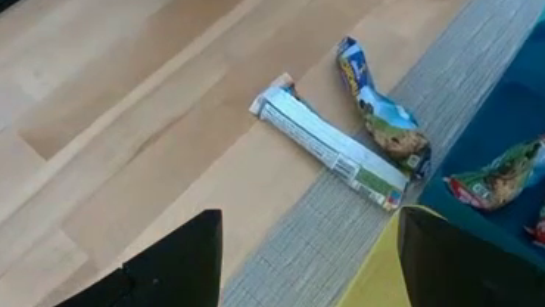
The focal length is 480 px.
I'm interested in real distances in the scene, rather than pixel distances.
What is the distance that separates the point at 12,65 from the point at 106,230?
17.3 centimetres

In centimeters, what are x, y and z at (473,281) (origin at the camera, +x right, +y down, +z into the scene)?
(2.9, 1.9, 7.1)

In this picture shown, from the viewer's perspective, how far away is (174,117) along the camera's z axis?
15.69 inches

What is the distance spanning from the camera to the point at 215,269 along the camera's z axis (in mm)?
94

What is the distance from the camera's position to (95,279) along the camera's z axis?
13.14 inches

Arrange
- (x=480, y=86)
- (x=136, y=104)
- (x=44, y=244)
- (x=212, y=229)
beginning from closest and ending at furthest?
1. (x=212, y=229)
2. (x=44, y=244)
3. (x=136, y=104)
4. (x=480, y=86)

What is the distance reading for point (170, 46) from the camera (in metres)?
0.428

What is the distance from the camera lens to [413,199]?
15.16 inches

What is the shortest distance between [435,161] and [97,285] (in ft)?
1.255

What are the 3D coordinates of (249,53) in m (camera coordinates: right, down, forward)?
(-0.022, -0.092, 0.438)

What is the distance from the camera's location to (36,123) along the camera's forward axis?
377 millimetres

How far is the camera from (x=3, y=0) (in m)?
0.416

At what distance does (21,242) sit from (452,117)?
372 millimetres

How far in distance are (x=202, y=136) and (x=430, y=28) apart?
0.257 m

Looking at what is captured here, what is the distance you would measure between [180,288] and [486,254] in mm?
51

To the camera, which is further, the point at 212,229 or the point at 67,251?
the point at 67,251

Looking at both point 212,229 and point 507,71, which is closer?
point 212,229

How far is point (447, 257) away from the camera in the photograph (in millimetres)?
80

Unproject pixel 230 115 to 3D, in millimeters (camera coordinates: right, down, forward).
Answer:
(-37, -32, 407)

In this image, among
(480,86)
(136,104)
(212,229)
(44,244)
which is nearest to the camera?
(212,229)

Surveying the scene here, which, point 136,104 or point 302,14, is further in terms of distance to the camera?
point 302,14

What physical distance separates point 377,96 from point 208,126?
14.3cm

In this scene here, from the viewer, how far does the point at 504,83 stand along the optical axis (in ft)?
1.451
